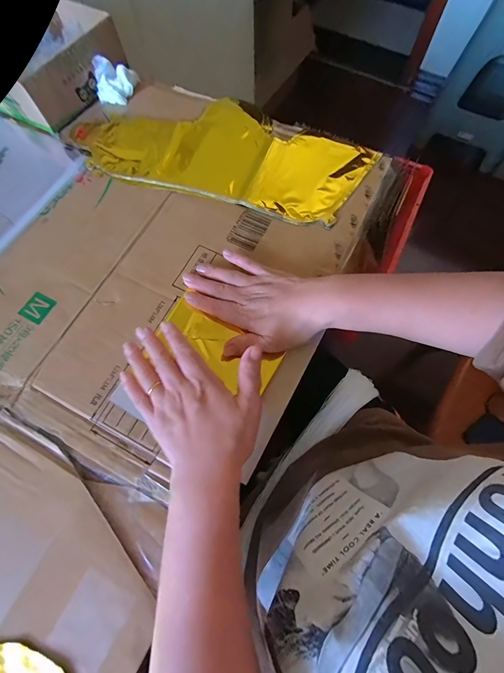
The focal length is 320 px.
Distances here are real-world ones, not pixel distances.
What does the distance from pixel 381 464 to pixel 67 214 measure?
492 mm

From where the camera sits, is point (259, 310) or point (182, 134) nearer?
point (259, 310)

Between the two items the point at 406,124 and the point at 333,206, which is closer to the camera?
the point at 333,206

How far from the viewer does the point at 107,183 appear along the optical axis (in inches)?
17.30

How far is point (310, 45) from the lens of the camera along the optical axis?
1454 mm

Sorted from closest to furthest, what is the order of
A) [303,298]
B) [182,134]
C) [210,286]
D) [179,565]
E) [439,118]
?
1. [179,565]
2. [303,298]
3. [210,286]
4. [182,134]
5. [439,118]

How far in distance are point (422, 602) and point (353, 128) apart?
201.0cm

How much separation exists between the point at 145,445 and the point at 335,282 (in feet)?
0.82

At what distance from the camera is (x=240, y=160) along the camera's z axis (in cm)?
44.6

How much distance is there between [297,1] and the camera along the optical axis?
4.068 ft

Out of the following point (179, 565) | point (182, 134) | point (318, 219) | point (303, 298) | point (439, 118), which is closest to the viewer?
point (179, 565)

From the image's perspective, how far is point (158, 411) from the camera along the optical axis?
281 mm

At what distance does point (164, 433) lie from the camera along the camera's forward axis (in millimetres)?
267

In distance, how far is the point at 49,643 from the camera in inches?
10.44

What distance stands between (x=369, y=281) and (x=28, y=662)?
0.44m

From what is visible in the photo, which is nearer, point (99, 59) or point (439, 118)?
point (99, 59)

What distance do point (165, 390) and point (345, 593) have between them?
20.3 centimetres

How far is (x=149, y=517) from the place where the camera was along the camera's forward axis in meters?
0.30

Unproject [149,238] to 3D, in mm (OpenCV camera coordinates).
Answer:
(-131, -125, 405)

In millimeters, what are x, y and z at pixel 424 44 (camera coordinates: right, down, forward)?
(876, -1474, 1606)

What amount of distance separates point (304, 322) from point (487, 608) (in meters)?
0.23

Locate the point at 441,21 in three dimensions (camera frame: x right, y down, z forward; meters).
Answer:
(0.856, -1.423, 1.437)

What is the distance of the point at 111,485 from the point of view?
309 millimetres
